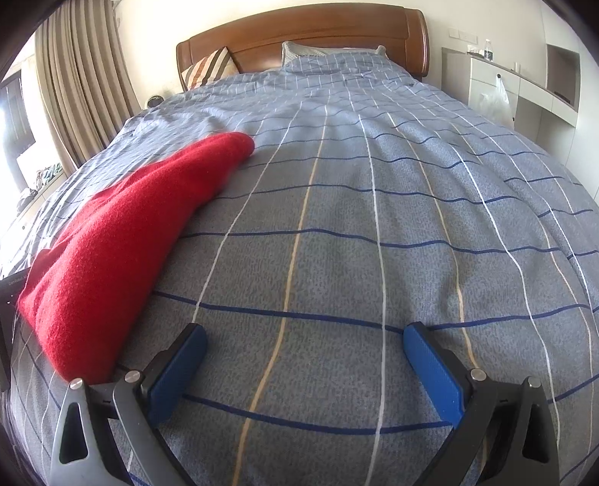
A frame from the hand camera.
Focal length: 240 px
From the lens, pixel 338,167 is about 8 inches away.
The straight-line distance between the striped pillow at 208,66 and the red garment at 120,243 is 69 inches.
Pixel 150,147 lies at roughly 17 inches from the camera.
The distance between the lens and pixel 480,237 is 5 inches.
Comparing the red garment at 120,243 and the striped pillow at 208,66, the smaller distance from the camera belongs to the red garment.
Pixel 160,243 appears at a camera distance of 5 inches.
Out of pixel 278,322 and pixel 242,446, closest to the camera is pixel 242,446.
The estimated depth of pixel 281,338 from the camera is 4 inches.
